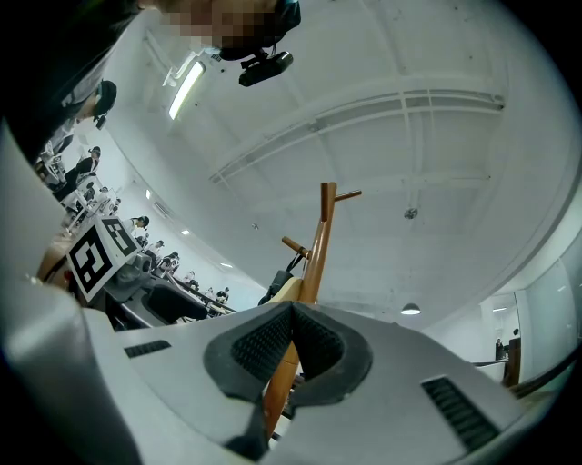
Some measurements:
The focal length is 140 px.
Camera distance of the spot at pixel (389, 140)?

The camera is 1.53 metres from the spot at pixel (389, 140).

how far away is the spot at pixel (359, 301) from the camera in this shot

About 5.27 metres from the camera.

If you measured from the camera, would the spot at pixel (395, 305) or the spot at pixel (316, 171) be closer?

It looks like the spot at pixel (316, 171) is nearer.

